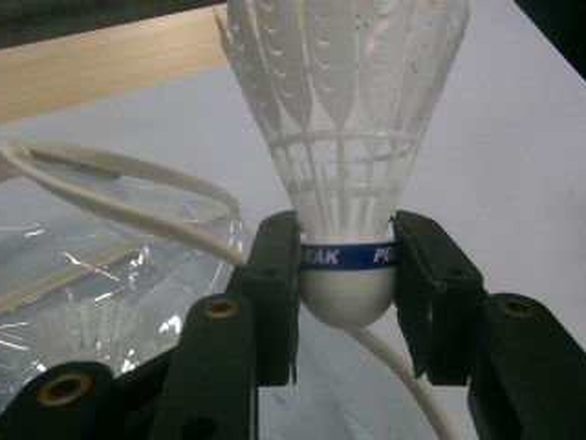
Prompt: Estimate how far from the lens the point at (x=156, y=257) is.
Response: Around 31.7 centimeters.

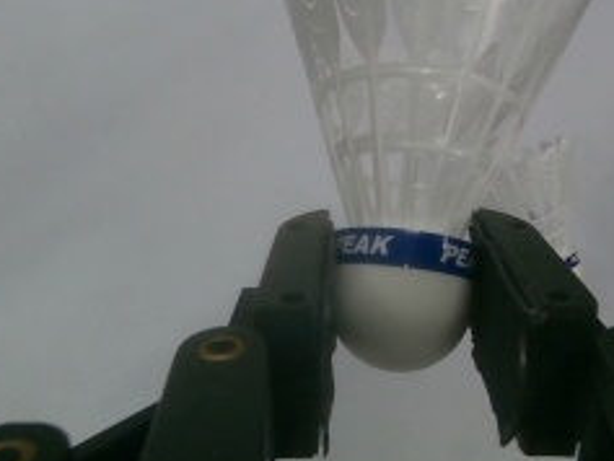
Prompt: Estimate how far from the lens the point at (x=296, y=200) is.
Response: Around 26.9 centimeters.

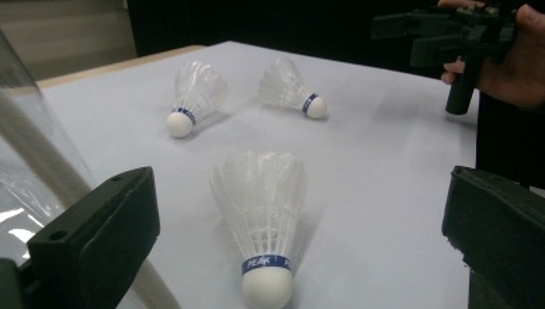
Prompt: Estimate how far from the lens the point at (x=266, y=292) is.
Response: Around 14.5 centimeters.

